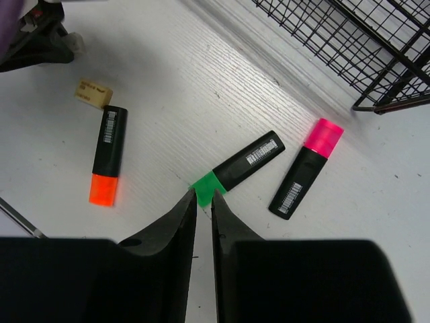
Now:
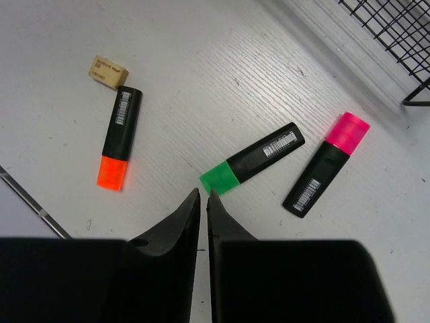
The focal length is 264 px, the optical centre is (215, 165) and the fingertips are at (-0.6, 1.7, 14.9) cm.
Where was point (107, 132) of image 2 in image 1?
[95, 151]
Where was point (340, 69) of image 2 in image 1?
[311, 80]
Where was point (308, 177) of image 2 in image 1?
[290, 181]
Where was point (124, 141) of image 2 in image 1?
[113, 158]
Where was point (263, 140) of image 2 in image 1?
[246, 148]
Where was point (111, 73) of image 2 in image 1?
[96, 93]
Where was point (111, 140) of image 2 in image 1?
[100, 158]
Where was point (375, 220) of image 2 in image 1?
[355, 217]
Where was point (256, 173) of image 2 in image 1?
[242, 180]
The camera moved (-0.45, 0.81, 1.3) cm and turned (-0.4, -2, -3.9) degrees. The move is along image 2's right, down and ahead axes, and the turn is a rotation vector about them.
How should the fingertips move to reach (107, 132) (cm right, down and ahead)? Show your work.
Same point in image 1: (95, 151)
Lens distortion: small, but the parallax is too slight for a reliable depth
Estimated depth ~ 26.6 cm
Right of the camera = (x - centre x) * depth / focal length = (107 - 215) * 26.6 / 264 = -10.9 cm
Down from the camera = (y - centre y) * depth / focal length = (132 - 165) * 26.6 / 264 = -3.3 cm
From the fingertips = (right, down, depth) - fingertips = (-10.9, -3.3, 26.6) - (-0.6, 1.7, 14.9) = (-10.3, -5.0, 11.7) cm
If I closed now, would that point be between the fingertips? no
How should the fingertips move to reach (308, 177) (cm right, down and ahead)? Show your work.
Same point in image 1: (290, 181)
Lens distortion: small
Corrected for the turn = (290, 181) rotated by (0.4, 2, 3.9) degrees = (299, 185)
Disparity in x = 299 - 308 = -9 px, too small to triangulate
Estimated depth ~ 24.5 cm
Right of the camera = (x - centre x) * depth / focal length = (308 - 215) * 24.5 / 264 = 8.6 cm
Down from the camera = (y - centre y) * depth / focal length = (177 - 165) * 24.5 / 264 = 1.1 cm
From the fingertips = (right, down, depth) - fingertips = (8.6, 1.1, 24.5) - (-0.6, 1.7, 14.9) = (9.2, -0.6, 9.6) cm
If I closed now, would that point be between the fingertips? no
